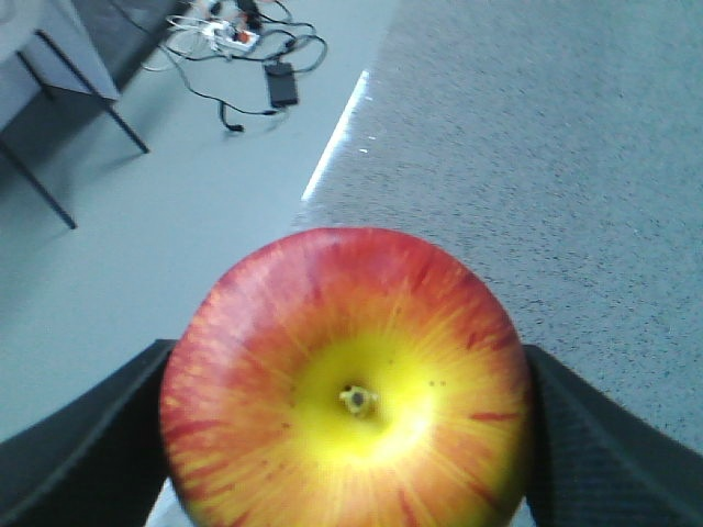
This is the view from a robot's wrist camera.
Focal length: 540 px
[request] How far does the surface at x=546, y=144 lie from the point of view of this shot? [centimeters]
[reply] 61.2 cm.
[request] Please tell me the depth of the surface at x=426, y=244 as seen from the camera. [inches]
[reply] 4.3 in.
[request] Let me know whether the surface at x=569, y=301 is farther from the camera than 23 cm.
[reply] Yes.
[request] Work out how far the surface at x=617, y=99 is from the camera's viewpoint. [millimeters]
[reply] 648 mm.
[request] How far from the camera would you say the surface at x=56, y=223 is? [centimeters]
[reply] 168.8 cm.
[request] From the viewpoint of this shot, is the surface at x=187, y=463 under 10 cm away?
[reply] Yes.
